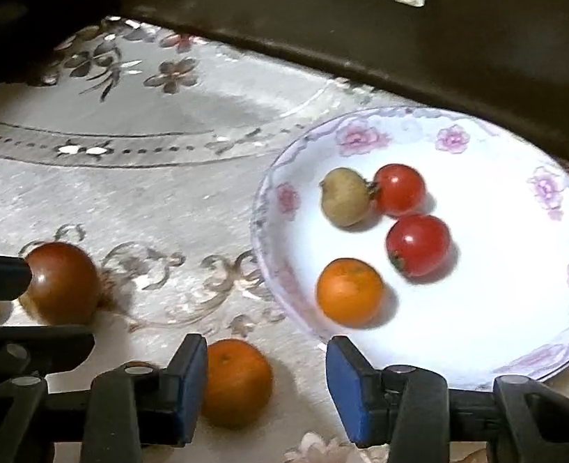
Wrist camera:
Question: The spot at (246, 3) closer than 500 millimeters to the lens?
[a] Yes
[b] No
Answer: a

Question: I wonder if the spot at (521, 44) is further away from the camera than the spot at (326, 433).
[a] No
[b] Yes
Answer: b

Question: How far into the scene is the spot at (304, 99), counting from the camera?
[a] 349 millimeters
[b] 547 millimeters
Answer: a

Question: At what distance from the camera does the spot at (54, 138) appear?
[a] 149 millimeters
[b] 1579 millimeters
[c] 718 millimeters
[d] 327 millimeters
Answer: d

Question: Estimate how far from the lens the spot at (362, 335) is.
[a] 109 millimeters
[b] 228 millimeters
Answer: b

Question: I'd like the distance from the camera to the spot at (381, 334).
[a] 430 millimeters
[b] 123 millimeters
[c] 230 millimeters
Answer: c

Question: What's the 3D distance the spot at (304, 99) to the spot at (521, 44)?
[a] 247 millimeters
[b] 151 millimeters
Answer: b

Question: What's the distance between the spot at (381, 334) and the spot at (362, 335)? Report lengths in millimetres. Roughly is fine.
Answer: 9 millimeters

